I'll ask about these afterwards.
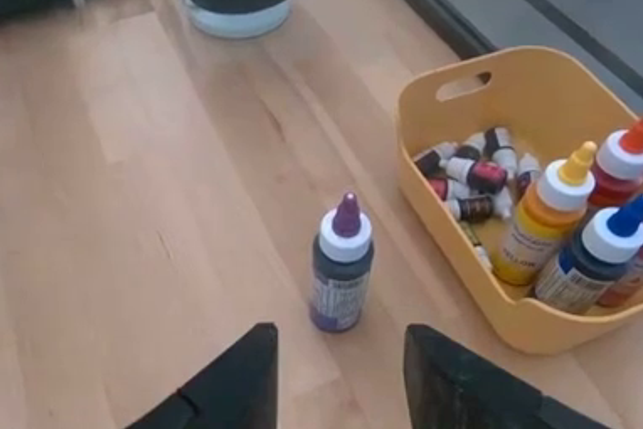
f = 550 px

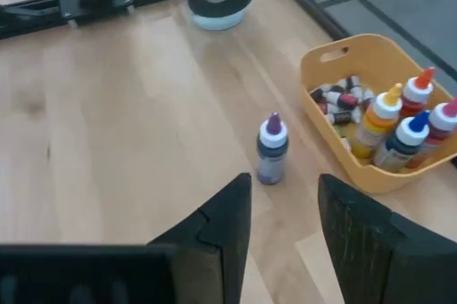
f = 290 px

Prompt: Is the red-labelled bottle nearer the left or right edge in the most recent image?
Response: Right

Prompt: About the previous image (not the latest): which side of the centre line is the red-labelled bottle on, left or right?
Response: Right

